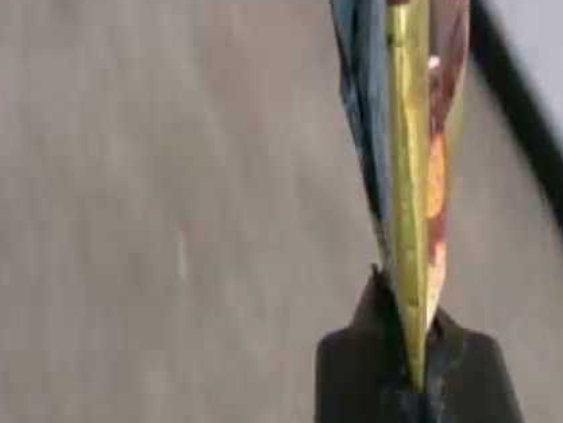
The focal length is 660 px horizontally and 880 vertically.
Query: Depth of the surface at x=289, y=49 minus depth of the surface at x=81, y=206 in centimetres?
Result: About 19.9cm
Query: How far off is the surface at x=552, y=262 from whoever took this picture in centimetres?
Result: About 72.0cm
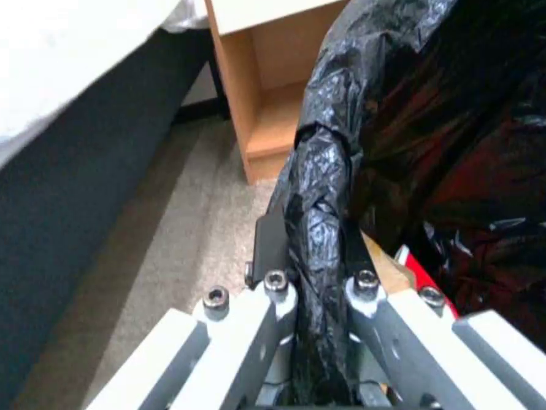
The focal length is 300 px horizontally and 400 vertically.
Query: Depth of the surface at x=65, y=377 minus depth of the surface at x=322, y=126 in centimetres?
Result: About 43.0cm
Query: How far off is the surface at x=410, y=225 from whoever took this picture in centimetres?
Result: About 22.5cm
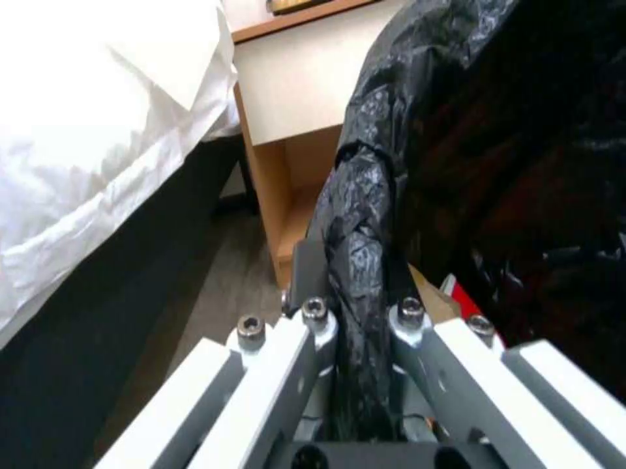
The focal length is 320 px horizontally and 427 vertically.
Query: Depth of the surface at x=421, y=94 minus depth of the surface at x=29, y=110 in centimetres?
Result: About -13.7cm
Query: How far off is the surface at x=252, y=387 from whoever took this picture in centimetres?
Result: About 7.1cm
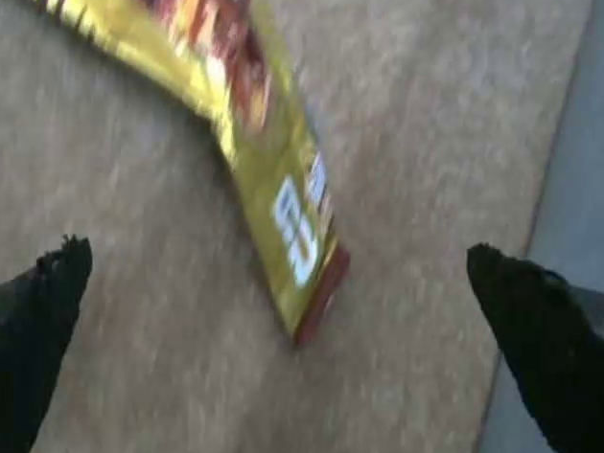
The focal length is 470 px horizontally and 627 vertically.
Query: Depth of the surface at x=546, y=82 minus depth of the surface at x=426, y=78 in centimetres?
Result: About 7.3cm
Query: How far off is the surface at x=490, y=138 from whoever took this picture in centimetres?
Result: About 31.7cm
